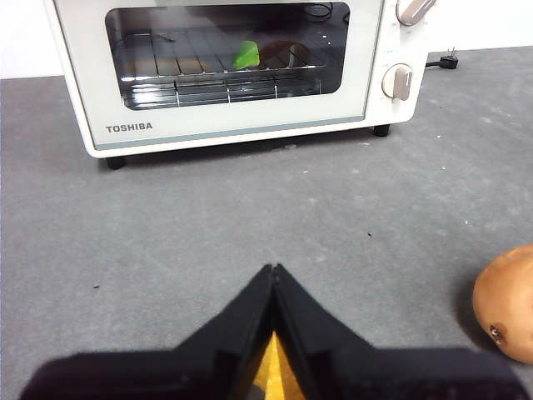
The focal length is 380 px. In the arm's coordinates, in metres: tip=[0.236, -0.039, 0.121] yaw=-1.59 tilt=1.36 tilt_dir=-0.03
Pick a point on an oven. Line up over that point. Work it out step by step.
Oven: at (79, 92)
Spot straight below the gripper: below the image
Error right in the image ≈ -0.171 m
Error up in the image ≈ 0.246 m
Image right, in the arm's axes = (cos(yaw), sin(yaw)) = (cos(-1.59), sin(-1.59)) = (-0.019, -1.000)
Image up, in the arm's axes = (-sin(yaw), cos(yaw)) = (1.000, -0.019)
Move = error right × image right + error up × image up = -0.171 × (-0.019, -1.000) + 0.246 × (1.000, -0.019) = (0.249, 0.166) m
New position = tip + move = (0.236, -0.039) + (0.249, 0.166) = (0.485, 0.127) m
Distance to move = √(0.249² + 0.166²) = 0.299 m
Lined up already (within 0.02 m)? 0.299 ≥ 0.02, so no
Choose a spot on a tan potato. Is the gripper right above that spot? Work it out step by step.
Tan potato: at (510, 302)
Spot straight below the gripper: below the image
Error right in the image ≈ 0.134 m
Error up in the image ≈ 0.062 m
Image right, in the arm's axes = (cos(yaw), sin(yaw)) = (cos(-1.59), sin(-1.59)) = (-0.019, -1.000)
Image up, in the arm's axes = (-sin(yaw), cos(yaw)) = (1.000, -0.019)
Move = error right × image right + error up × image up = 0.134 × (-0.019, -1.000) + 0.062 × (1.000, -0.019) = (0.059, -0.135) m
New position = tip + move = (0.236, -0.039) + (0.059, -0.135) = (0.295, -0.174) m
Distance to move = √(0.059² + (-0.135)²) = 0.147 m
Lined up (within 0.02 m)? 0.147 ≥ 0.02, so no
